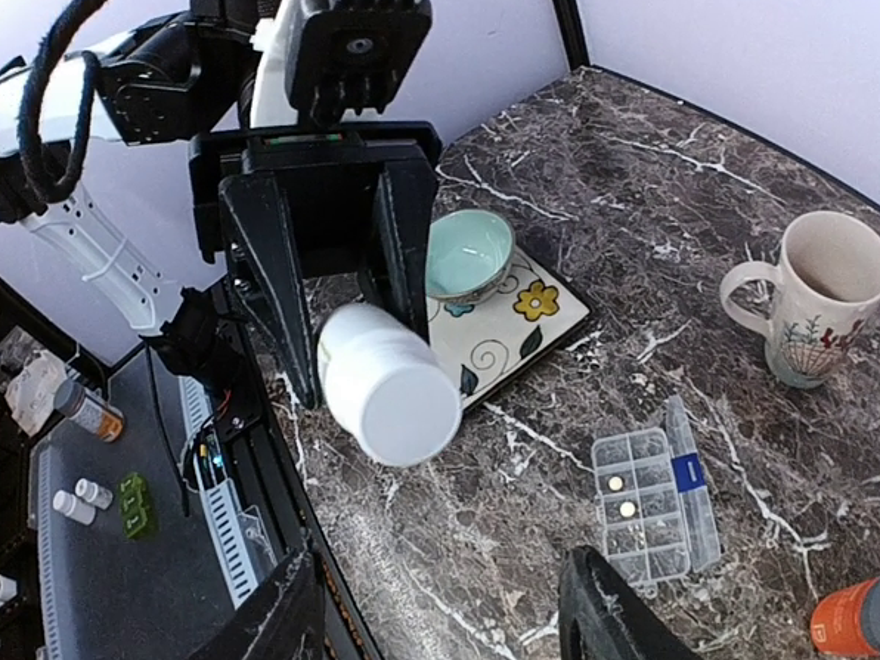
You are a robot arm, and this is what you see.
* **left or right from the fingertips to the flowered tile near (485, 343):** Right
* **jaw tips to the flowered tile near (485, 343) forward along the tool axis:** 38.8 cm
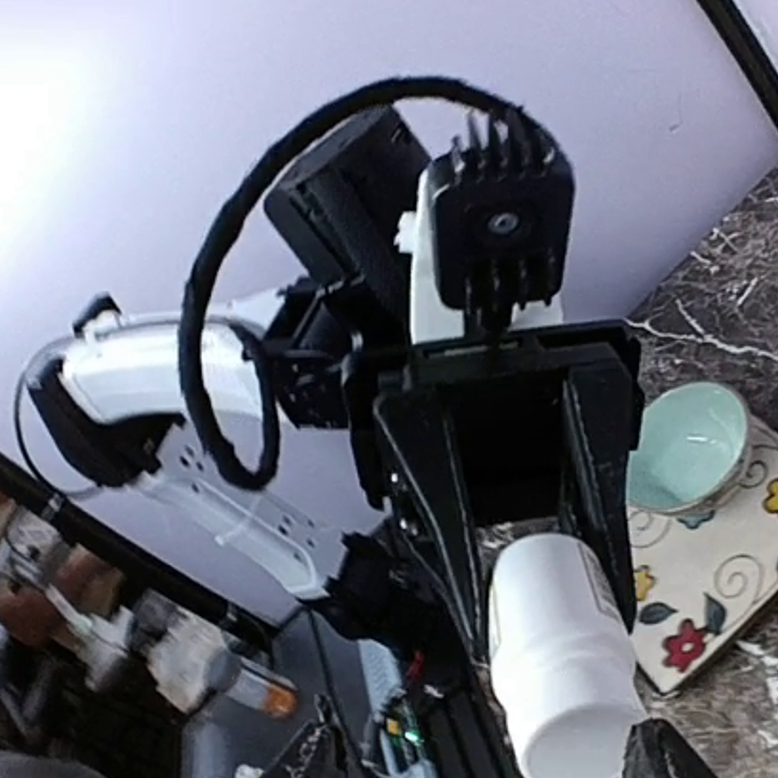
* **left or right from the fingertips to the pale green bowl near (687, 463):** Right
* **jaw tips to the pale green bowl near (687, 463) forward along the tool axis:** 38.5 cm
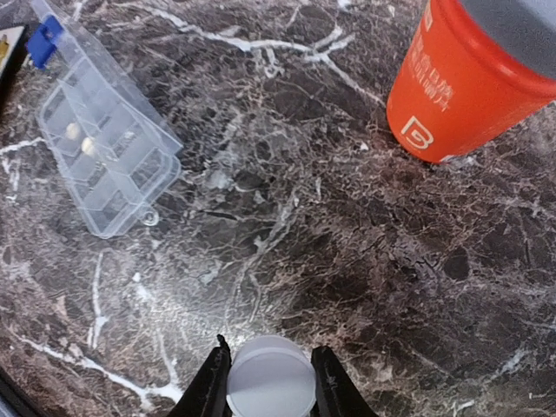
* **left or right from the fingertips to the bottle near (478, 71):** Right
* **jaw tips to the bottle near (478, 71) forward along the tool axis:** 0.9 cm
